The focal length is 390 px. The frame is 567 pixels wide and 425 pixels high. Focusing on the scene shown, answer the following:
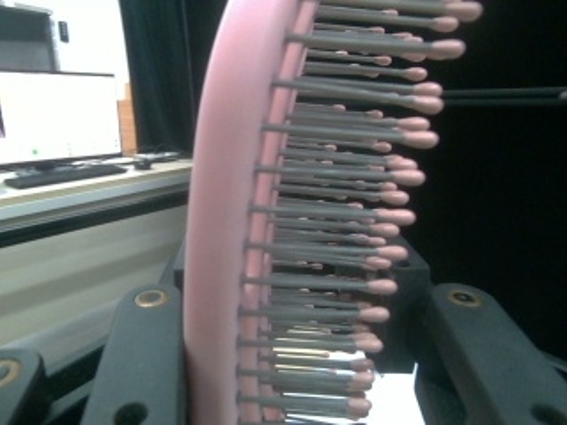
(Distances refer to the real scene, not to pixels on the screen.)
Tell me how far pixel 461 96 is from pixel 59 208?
3.943ft

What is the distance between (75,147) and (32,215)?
19.57 inches

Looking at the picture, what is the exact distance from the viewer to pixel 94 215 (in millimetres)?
974

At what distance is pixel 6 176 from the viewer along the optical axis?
136.5cm

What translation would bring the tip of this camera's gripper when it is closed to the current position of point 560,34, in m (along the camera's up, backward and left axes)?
(0.394, -0.772, -0.598)

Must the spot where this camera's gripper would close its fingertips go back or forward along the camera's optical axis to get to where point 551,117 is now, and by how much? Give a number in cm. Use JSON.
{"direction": "forward", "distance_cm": 80.4}

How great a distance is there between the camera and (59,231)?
898 millimetres

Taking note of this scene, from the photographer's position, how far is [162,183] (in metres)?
1.51

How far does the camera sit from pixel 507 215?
3.242 ft

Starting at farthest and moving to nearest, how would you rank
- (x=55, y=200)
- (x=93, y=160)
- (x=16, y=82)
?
(x=93, y=160)
(x=16, y=82)
(x=55, y=200)

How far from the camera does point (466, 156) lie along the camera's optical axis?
40.33 inches

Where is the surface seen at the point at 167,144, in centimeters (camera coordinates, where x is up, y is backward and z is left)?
(37.1, -204.3, 63.2)

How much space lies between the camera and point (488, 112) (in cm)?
99.0

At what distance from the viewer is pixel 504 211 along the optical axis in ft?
3.25

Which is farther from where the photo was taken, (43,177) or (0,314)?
(43,177)

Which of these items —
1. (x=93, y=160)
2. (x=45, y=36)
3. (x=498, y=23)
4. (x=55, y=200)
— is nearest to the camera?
(x=498, y=23)

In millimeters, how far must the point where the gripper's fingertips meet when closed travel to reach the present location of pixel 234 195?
57

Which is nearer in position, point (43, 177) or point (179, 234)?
point (43, 177)

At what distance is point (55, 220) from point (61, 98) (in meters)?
0.80

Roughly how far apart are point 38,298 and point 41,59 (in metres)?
2.17

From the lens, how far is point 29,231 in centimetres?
84.4

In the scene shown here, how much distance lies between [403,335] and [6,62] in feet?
10.82

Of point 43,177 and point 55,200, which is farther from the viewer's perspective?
point 43,177

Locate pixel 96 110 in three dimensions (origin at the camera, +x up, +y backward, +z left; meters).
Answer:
(0.432, -1.560, 0.792)

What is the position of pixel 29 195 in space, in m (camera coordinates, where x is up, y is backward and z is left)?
(0.054, -1.145, 0.805)

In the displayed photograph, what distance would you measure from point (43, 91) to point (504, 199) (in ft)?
5.17

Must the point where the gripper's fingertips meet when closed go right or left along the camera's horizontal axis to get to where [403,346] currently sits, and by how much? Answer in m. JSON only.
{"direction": "right", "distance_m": 0.025}
